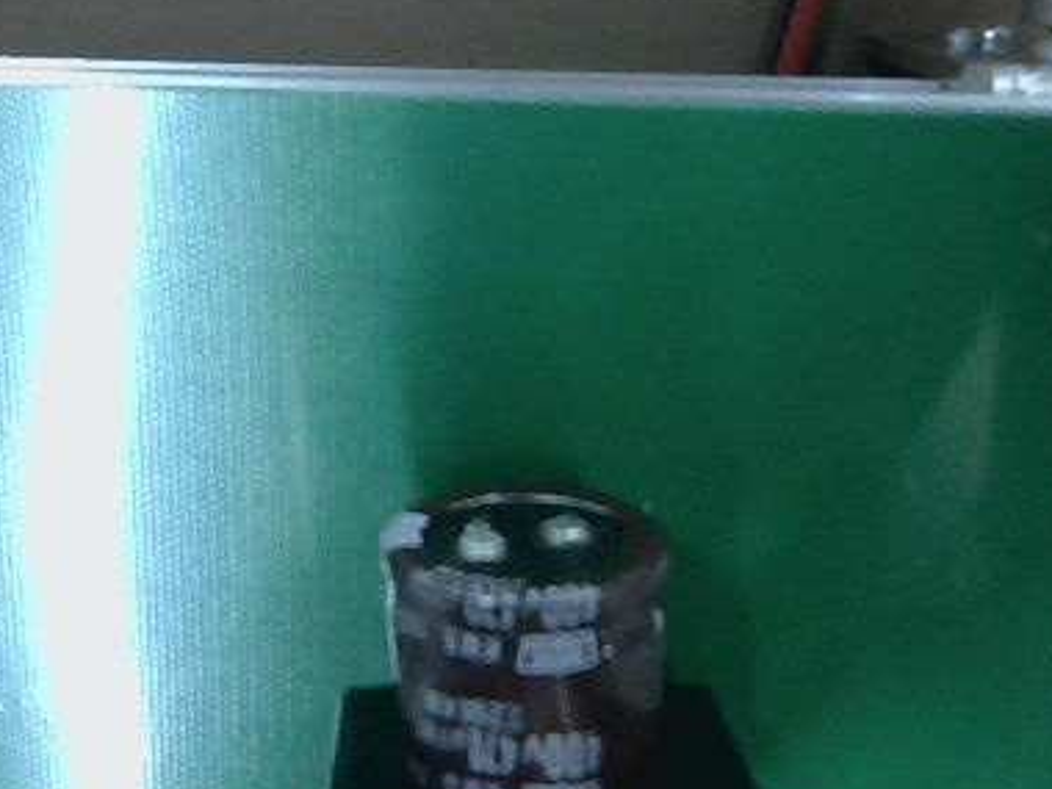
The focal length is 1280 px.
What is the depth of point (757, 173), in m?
0.14
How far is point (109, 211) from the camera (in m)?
0.15
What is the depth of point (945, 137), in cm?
14.0
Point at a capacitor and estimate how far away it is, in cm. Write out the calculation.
Position in the image: (524, 596)
Edge pixels: (405, 722), (657, 722)
Span in pixels = 657 − 405 = 252 px
Actual span ≈ 2.7 cm
Depth = focal length × actual span ÷ span in pixels = 1280 × 2.7 ÷ 252 = 13.7 cm
